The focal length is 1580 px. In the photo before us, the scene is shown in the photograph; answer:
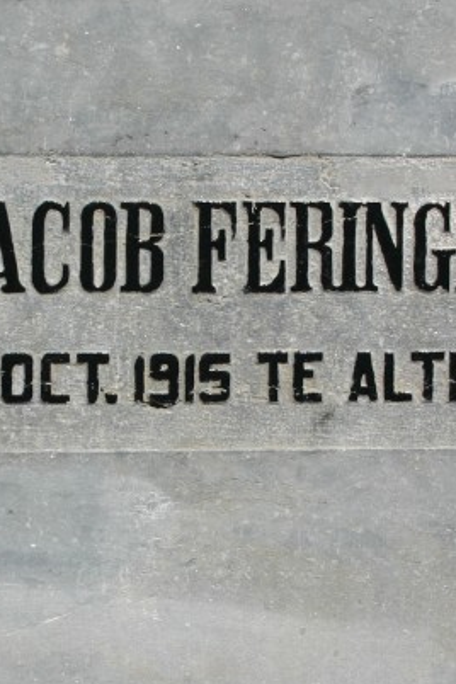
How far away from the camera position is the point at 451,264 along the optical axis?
3096 mm

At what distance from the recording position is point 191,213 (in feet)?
9.95

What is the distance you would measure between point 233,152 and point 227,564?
780 millimetres

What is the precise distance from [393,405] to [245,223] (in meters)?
0.45

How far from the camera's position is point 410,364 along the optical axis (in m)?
3.08

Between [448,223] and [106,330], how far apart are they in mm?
690

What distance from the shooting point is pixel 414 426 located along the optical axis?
306 centimetres

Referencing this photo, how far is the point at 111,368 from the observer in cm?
301

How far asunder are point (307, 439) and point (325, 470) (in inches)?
2.7

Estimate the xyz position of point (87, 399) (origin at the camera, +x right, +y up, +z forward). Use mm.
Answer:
(-267, -108, 2993)

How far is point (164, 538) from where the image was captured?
298cm

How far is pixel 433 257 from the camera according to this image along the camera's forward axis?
3093 millimetres

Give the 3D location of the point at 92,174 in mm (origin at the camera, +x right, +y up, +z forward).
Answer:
(-255, 313, 3004)

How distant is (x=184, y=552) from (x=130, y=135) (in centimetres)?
79

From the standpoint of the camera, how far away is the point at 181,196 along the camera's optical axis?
3.03 meters

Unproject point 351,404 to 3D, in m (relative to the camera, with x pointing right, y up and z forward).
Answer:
(0.24, -0.12, 3.05)

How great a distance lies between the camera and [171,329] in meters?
3.03
